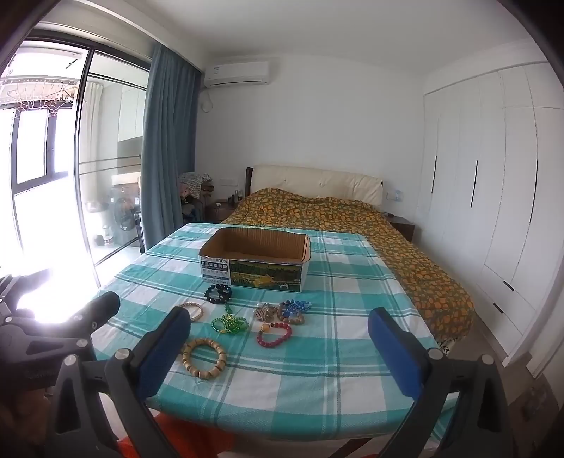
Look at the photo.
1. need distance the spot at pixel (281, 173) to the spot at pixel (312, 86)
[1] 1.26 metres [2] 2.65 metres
1
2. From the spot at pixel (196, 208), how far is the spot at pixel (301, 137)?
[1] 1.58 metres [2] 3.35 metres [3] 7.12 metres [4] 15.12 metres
1
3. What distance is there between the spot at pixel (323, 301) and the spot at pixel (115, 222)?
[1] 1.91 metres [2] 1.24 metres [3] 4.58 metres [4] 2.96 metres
4
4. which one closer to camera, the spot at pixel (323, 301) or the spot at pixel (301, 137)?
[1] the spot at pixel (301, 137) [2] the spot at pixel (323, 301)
2
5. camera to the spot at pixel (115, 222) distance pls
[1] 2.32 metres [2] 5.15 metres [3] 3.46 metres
1
